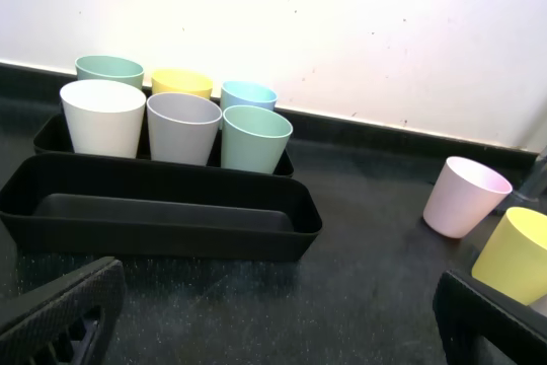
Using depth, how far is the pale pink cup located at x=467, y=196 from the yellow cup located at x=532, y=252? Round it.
I get 9 cm.
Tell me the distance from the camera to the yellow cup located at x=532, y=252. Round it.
It's 29 cm away.
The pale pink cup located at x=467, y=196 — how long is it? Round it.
10 cm.
